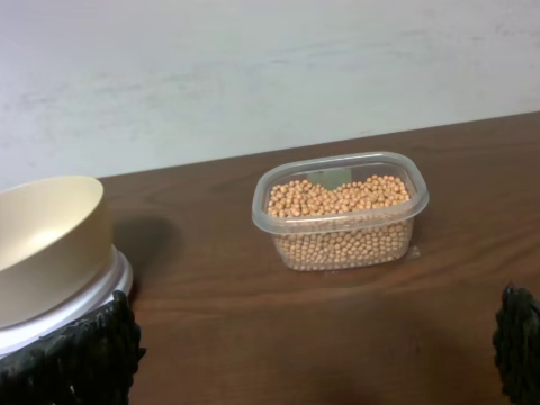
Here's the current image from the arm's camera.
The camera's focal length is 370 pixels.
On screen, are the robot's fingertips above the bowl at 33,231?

No.

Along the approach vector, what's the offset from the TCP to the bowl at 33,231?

25.6 cm.

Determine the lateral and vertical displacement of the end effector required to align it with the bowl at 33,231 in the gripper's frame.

Left: 29.1 cm, down: 11.4 cm.

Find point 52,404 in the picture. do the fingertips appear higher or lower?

Higher.

